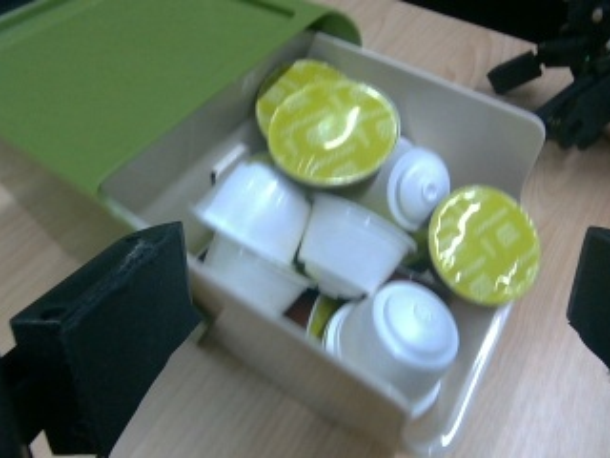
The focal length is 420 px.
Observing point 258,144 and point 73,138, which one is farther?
point 258,144

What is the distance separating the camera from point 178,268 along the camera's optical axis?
8.5 centimetres

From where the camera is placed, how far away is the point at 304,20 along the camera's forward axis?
193 mm

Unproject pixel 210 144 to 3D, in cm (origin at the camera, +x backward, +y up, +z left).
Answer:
(-20.1, 4.0, 4.4)

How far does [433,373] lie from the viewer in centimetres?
14.7

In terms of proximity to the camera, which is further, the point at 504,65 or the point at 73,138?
the point at 504,65

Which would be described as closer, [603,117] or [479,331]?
[479,331]

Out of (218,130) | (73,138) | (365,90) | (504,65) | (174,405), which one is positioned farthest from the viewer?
(504,65)

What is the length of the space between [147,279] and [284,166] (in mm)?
94

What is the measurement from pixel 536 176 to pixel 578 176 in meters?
0.03

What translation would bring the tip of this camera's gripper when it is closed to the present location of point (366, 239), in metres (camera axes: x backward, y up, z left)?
(-0.056, 0.003, -0.006)

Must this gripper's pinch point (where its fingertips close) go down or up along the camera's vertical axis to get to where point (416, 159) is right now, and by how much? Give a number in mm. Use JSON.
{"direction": "up", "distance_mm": 39}

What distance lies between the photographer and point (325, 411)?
196 millimetres

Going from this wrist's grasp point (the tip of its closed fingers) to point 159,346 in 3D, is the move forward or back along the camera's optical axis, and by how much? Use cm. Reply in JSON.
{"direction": "back", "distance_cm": 3.3}

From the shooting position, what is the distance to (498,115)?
177 mm

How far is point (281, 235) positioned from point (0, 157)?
11.8cm

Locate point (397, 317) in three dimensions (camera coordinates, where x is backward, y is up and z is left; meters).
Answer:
(-0.151, -0.033, -0.034)

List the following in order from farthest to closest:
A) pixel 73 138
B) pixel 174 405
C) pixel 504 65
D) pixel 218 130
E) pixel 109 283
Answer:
pixel 504 65 > pixel 174 405 > pixel 218 130 > pixel 73 138 > pixel 109 283

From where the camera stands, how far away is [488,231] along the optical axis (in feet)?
0.58

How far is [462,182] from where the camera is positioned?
0.681 feet

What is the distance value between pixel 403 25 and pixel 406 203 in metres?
0.33

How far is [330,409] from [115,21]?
20.7 centimetres

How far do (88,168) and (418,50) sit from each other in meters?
0.36

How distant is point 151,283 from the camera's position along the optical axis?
0.08 metres

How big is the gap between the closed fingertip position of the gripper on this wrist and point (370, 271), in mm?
58

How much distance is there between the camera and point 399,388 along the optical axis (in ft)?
0.49

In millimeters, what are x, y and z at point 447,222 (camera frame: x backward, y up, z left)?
(-176, 3, -62)
